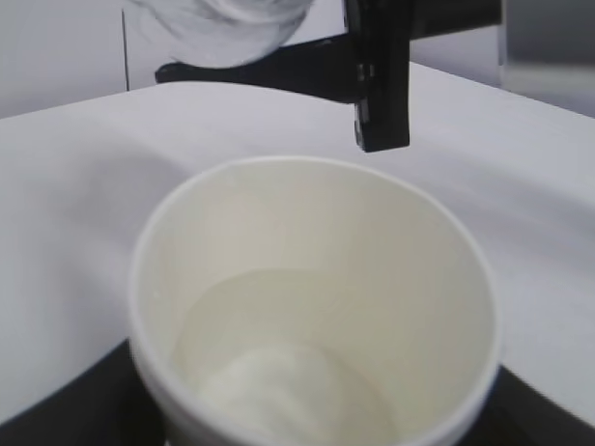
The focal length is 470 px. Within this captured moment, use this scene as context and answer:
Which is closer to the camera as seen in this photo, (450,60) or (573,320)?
(573,320)

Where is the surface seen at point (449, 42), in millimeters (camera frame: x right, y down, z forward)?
(218, -258, 677)

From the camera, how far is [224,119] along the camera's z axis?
0.41 meters

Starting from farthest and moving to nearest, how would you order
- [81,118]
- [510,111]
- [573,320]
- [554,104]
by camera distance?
[554,104], [510,111], [81,118], [573,320]

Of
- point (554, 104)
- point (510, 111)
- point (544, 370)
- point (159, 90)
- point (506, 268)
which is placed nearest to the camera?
point (544, 370)

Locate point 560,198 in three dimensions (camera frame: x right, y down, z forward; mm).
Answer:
(201, -19, 367)

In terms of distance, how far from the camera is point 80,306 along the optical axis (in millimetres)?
210

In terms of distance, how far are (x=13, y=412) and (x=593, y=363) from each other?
0.791 feet

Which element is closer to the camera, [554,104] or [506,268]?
[506,268]

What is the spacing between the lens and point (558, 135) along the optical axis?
0.49 meters

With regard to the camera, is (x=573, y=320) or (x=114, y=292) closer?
(x=114, y=292)

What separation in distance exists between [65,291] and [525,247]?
0.26 metres

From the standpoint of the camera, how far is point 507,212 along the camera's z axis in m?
0.34

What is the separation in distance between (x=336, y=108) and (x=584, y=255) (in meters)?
0.26

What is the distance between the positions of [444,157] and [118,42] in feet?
0.99

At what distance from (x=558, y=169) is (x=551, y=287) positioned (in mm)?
188

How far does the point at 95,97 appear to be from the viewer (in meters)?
0.42

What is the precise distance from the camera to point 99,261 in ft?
0.77

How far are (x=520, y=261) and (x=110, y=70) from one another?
0.36 metres

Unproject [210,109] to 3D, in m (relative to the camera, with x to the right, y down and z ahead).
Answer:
(-0.078, -0.101, 0.419)

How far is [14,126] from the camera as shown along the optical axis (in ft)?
1.11

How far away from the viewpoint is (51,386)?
0.18m

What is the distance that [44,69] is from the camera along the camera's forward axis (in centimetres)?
37.5
